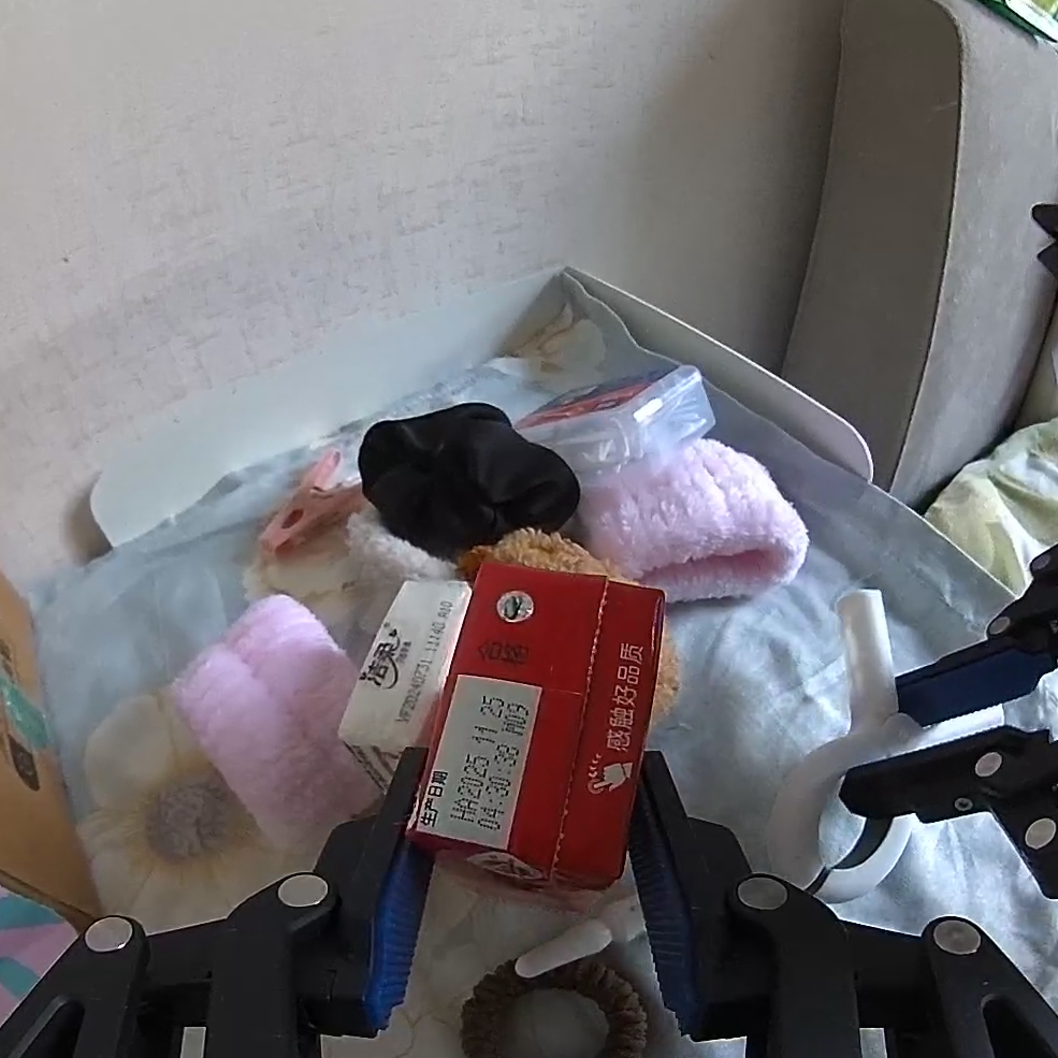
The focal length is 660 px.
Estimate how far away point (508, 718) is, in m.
0.094
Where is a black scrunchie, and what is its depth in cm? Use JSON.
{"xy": [453, 479], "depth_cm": 21.1}
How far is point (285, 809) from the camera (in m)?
0.156
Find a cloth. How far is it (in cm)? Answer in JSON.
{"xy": [697, 523], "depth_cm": 19.9}
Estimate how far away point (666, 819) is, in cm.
9.0
